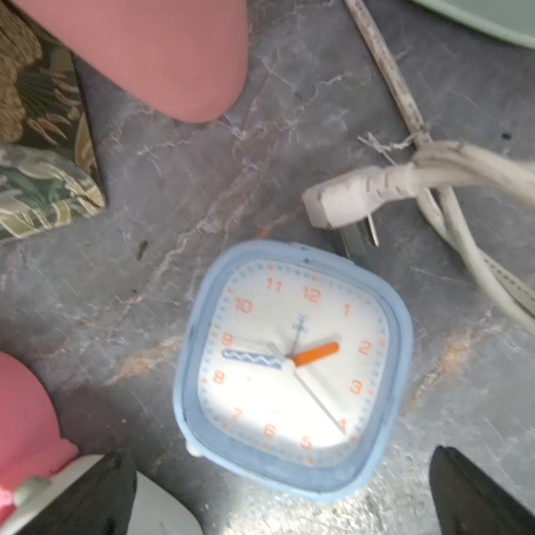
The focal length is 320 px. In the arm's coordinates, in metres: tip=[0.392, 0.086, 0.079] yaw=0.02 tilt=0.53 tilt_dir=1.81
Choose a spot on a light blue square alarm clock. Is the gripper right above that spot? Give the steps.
Light blue square alarm clock: at (294, 369)
Where the gripper would land: (296, 415)
Offset right in the image ≈ -0.002 m
Offset up in the image ≈ 0.018 m
Image right, in the arm's axes = (cos(yaw), sin(yaw)) = (cos(0.02), sin(0.02)) = (1.000, 0.020)
Image up, in the arm's axes = (-sin(yaw), cos(yaw)) = (-0.020, 1.000)
Move = offset right × image right + offset up × image up = -0.002 × (1.000, 0.020) + 0.018 × (-0.020, 1.000) = (-0.002, 0.018) m
Target = tip + move = (0.392, 0.086) + (-0.002, 0.018) = (0.390, 0.104) m
Distance to move = √((-0.002)² + 0.018²) = 0.018 m
Lined up (within 0.02 m)? 0.018 < 0.02, so yes
